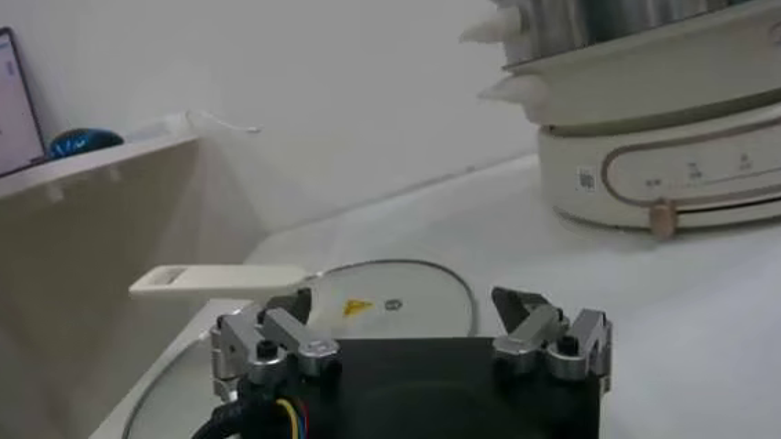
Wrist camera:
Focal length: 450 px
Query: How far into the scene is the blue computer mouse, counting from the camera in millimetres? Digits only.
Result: 550
